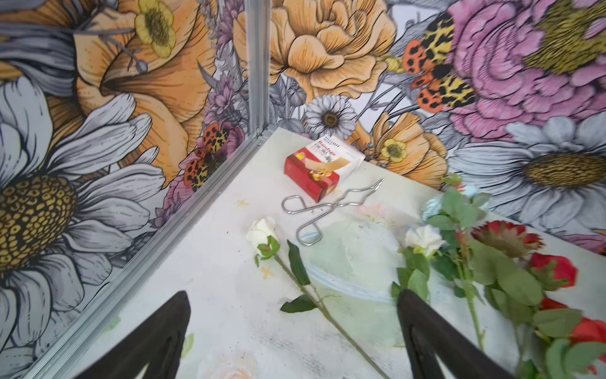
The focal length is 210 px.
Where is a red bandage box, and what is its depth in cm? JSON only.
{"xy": [327, 161], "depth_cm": 44.9}
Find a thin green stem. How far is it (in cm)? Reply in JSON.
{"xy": [318, 304], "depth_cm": 31.9}
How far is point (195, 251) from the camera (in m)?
0.348
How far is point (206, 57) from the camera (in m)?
0.341
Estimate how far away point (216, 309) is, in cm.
29.9
